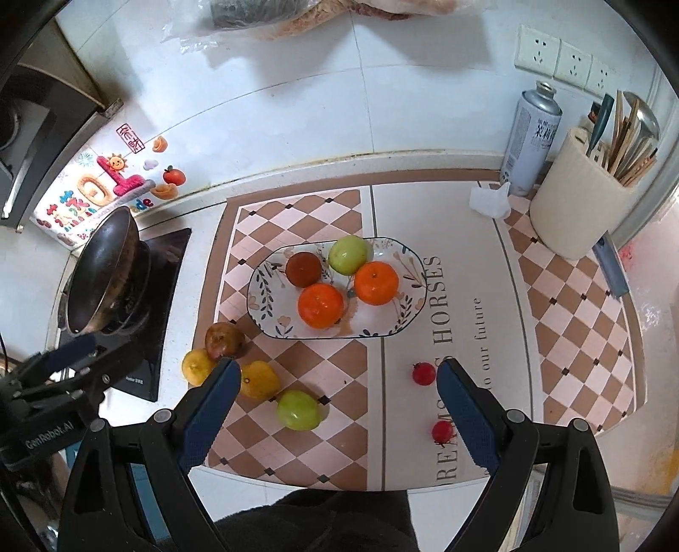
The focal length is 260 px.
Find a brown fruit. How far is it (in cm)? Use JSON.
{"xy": [302, 268], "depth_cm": 38.1}
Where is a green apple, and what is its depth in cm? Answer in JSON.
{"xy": [348, 254], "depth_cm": 37.2}
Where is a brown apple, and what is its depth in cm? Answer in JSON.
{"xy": [224, 340], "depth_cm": 36.1}
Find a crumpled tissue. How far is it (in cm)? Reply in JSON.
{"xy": [490, 200], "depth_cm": 42.1}
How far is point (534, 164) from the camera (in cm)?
34.8
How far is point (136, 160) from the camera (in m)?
0.414
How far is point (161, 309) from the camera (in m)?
0.475
